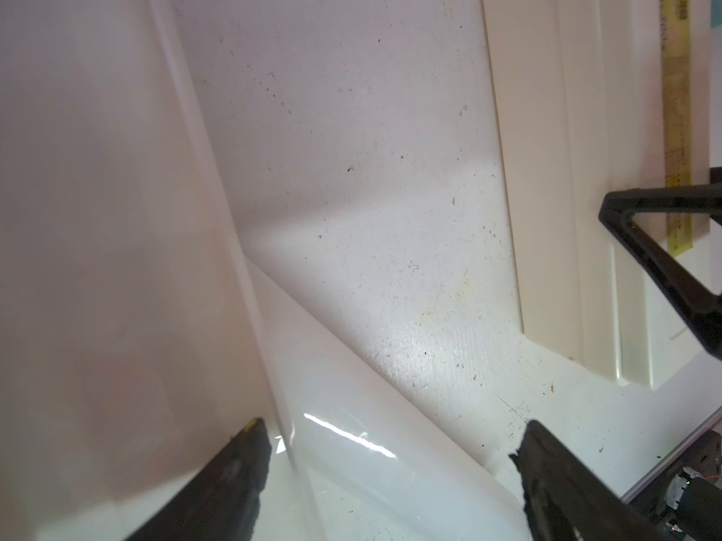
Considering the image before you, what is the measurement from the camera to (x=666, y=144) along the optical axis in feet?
0.47

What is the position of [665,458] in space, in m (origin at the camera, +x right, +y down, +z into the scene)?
(0.371, 0.216, 0.335)

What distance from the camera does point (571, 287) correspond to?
18.5 centimetres

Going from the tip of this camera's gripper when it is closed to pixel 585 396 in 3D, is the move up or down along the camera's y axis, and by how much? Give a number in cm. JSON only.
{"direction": "down", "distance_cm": 6.5}

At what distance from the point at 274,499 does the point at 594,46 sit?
0.962 ft

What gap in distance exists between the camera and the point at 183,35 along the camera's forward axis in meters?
0.15

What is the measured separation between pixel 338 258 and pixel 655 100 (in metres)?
0.18

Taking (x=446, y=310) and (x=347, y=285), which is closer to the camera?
(x=347, y=285)

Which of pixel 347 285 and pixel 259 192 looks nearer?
pixel 259 192

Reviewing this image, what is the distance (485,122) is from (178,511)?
0.766 feet

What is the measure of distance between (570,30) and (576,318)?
15.8 cm

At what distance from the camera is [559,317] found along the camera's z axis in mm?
200

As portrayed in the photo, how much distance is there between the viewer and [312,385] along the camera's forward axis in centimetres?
18.7

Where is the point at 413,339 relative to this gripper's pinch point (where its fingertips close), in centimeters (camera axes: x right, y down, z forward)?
(2.7, -0.5, 11.0)

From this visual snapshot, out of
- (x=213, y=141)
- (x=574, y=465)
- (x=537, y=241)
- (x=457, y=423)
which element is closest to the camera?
(x=574, y=465)

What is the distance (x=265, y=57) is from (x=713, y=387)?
60.1 cm

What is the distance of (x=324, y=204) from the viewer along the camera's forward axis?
177mm

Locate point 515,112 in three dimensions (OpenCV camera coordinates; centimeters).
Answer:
(10.3, -9.9, 19.0)

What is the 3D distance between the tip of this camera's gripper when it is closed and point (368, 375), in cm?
10.4

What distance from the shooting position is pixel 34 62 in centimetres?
13.6

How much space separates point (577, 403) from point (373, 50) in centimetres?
32.5

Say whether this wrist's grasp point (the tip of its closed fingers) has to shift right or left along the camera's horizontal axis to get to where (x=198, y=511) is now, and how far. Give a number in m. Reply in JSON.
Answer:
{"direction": "left", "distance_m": 0.043}

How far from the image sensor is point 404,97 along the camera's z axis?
0.601 ft

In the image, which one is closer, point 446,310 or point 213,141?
point 213,141

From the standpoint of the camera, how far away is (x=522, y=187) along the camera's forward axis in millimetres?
200

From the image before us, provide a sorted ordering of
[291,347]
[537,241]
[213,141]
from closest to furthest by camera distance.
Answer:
[213,141] < [291,347] < [537,241]

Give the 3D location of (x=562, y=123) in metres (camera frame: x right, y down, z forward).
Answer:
(0.117, -0.080, 0.164)
